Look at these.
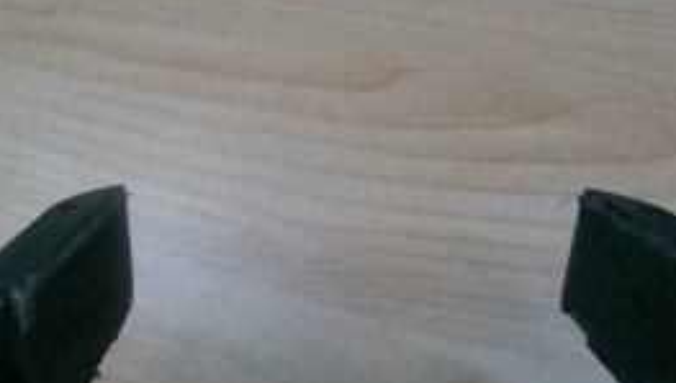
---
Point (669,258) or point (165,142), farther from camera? Point (165,142) is the more distant one.
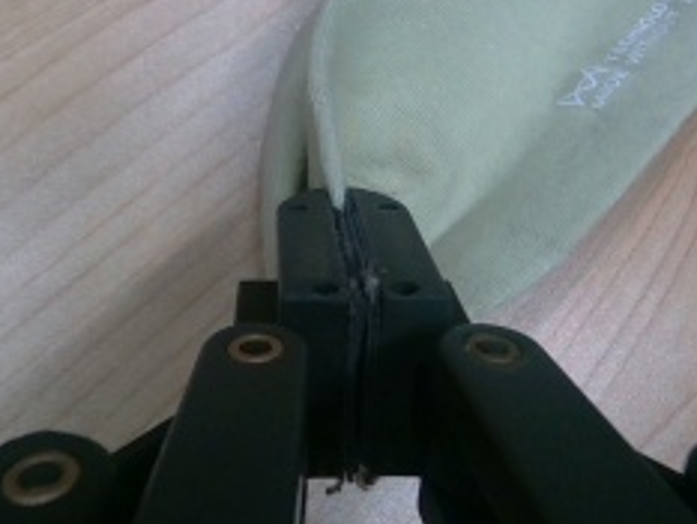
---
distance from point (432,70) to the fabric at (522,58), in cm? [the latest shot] approx 2.0 cm
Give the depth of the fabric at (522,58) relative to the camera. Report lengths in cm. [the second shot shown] That's 13.2 cm.
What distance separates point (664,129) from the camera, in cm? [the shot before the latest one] I'd say 16.6 cm.
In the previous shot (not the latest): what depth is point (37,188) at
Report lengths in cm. 15.3 cm.
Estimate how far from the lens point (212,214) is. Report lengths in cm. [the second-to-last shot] I'd estimate 14.7 cm.
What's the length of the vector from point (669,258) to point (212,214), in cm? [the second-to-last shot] Somewhere around 10.5 cm.
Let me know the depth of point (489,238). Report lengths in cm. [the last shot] Maybe 11.8 cm.
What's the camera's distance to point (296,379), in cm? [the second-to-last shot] The depth is 12.1 cm.
